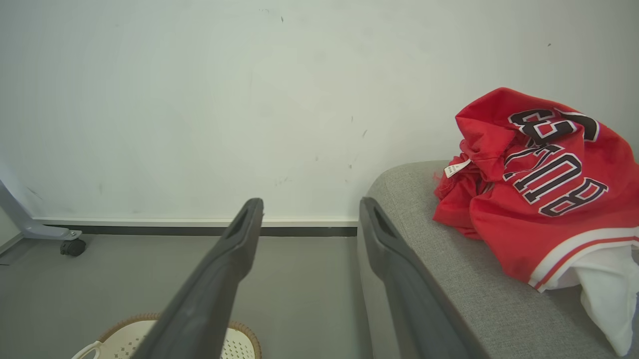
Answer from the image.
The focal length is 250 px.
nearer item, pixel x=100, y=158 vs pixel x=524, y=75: pixel x=524, y=75
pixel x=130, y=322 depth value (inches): 16.9
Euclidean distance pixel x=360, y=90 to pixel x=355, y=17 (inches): 5.5
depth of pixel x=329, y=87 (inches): 21.4
